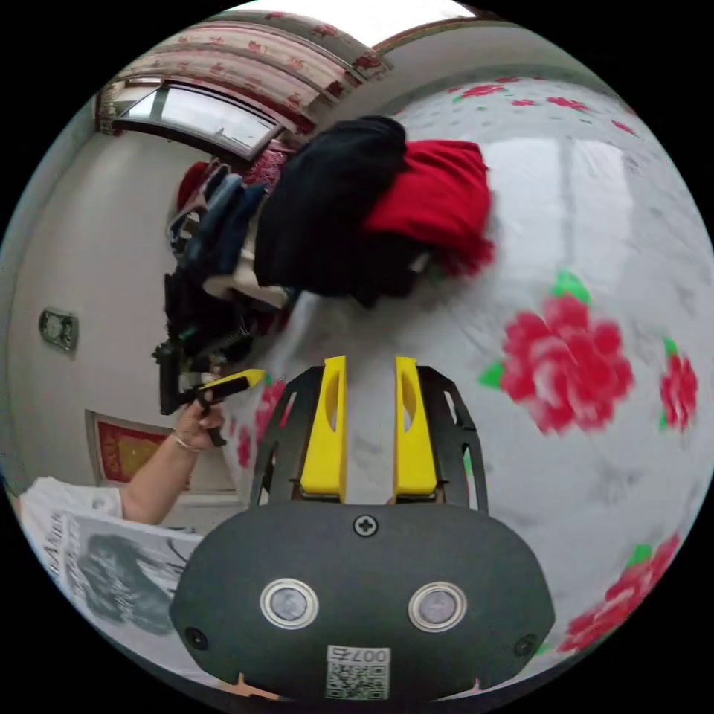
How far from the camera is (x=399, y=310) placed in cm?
30.4

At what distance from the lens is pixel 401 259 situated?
0.225 metres

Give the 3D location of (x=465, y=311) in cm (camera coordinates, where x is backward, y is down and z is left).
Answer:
(-23.2, -6.4, -13.3)

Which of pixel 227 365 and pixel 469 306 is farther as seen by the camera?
pixel 227 365

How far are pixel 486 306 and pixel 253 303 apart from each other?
557mm

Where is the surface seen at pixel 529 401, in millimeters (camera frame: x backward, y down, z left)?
(-160, 37, -167)

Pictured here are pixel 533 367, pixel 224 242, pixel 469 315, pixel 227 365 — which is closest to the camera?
pixel 533 367

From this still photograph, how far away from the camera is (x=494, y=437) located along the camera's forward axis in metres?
0.175

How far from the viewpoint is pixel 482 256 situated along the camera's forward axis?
22.6cm

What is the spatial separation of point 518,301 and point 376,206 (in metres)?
0.188

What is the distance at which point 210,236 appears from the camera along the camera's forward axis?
360 mm

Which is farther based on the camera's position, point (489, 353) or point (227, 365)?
point (227, 365)

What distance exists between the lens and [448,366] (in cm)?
23.1

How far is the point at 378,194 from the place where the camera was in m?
0.180

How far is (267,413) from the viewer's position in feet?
1.738

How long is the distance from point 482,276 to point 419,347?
0.412ft

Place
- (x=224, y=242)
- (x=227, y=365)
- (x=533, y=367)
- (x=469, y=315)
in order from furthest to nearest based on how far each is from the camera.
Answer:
(x=227, y=365) > (x=224, y=242) > (x=469, y=315) > (x=533, y=367)

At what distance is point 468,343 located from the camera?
0.220 m

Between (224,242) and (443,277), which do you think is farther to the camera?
(224,242)

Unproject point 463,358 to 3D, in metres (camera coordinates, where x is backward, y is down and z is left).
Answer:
(-0.221, -0.007, -0.122)

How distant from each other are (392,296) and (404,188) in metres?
0.163

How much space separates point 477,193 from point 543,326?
6.36 inches
